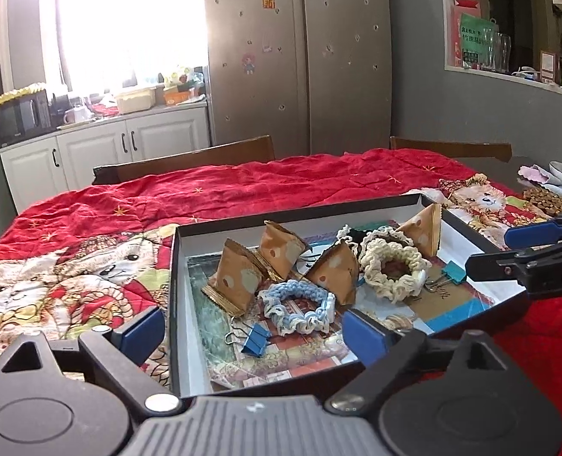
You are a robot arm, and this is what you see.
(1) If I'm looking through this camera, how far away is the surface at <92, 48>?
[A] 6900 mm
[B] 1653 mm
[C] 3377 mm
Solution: B
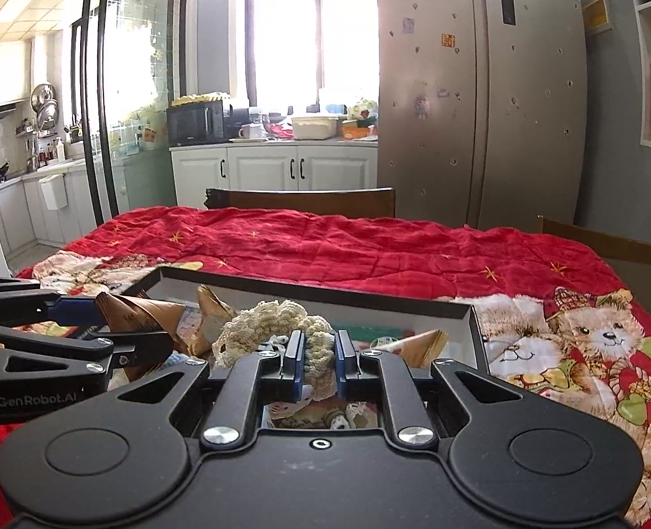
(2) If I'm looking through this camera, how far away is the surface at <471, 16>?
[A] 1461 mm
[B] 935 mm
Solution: B
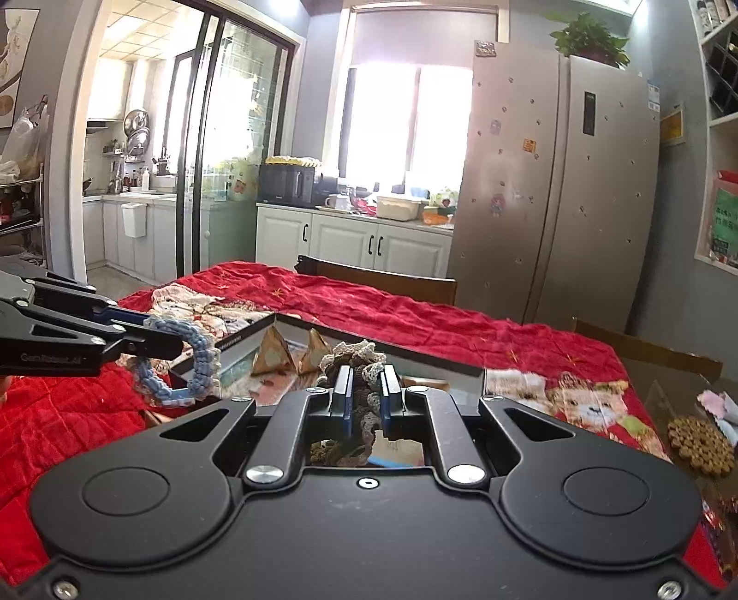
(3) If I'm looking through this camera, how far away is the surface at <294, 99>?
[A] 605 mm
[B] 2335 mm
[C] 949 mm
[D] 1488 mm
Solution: B
